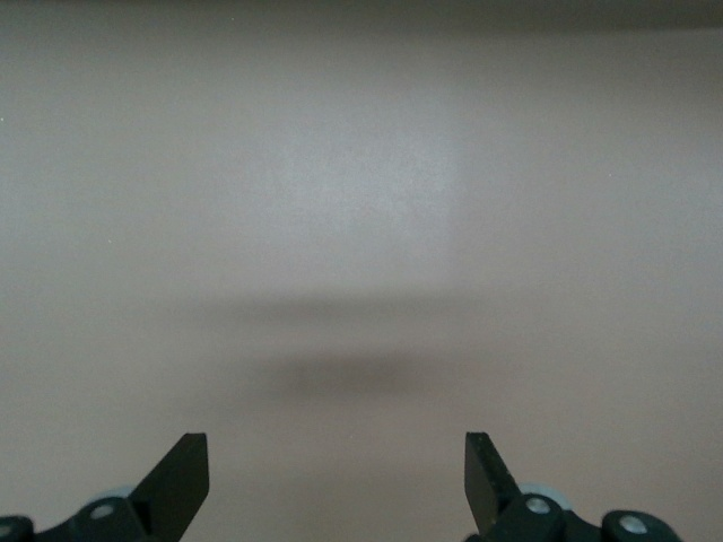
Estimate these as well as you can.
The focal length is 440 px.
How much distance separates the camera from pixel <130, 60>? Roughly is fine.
Pixel <130, 60> sits about 467mm away.
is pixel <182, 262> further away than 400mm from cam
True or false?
True
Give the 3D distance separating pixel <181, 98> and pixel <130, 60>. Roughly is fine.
Close to 66mm.
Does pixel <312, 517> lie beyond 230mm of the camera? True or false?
True
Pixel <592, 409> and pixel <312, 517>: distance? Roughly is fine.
About 361mm apart.
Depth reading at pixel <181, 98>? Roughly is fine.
About 473mm.
